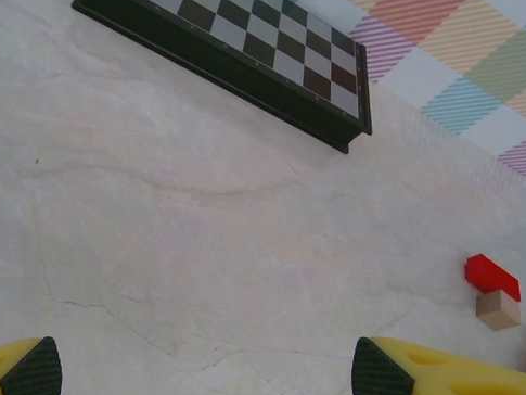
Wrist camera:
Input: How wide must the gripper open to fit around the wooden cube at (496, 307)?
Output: about 46 millimeters
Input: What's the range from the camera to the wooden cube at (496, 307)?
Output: about 469 millimeters
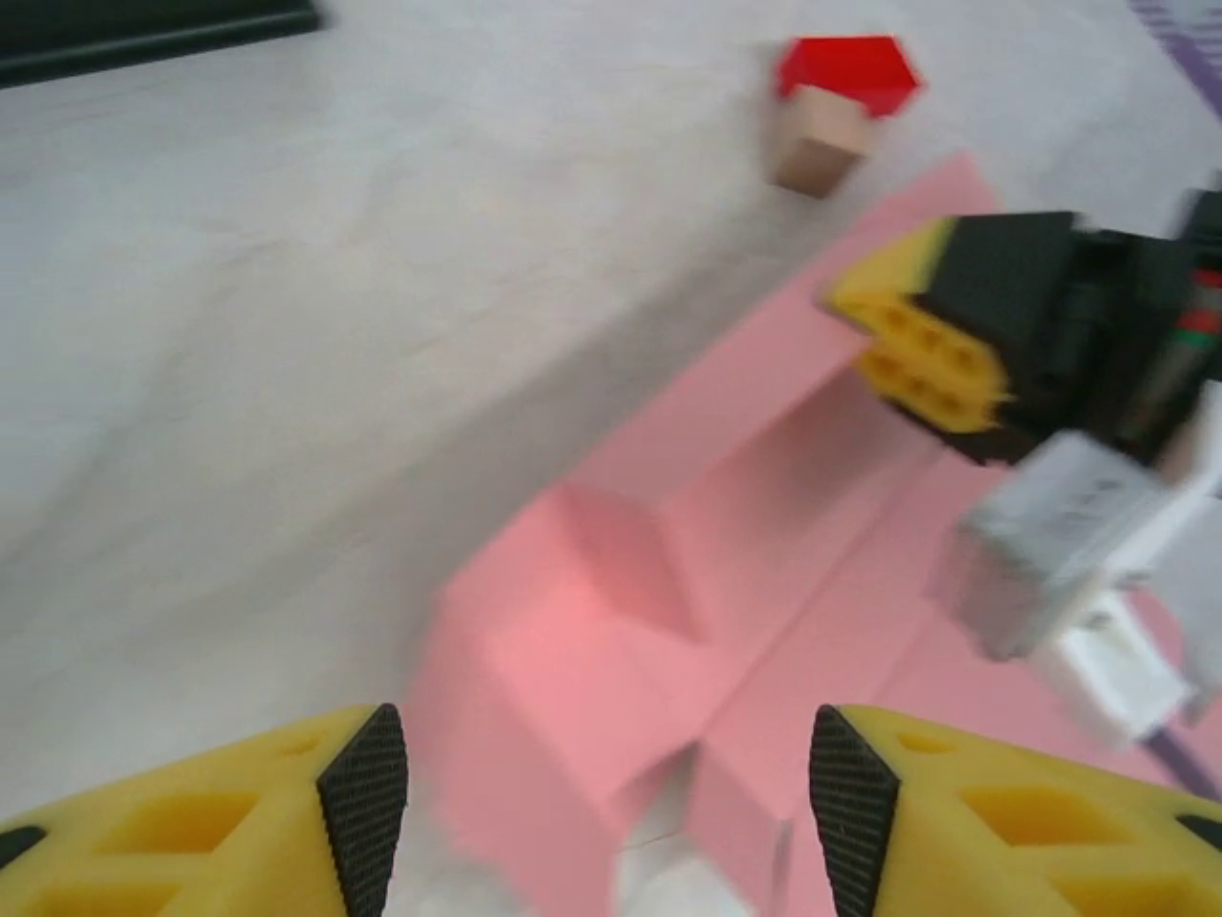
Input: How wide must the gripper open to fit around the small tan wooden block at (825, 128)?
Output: about 39 millimeters
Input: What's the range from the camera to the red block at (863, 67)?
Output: about 344 millimeters
